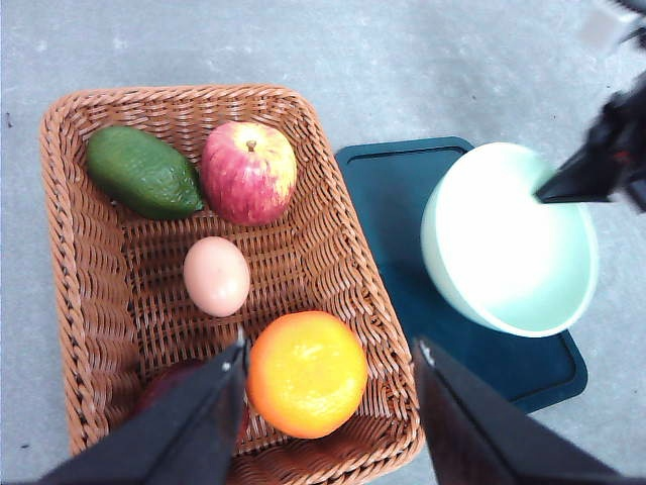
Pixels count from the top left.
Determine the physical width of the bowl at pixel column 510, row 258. 0.141 m.
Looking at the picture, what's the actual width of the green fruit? 0.053 m.
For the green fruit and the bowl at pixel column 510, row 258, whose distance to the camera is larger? The bowl.
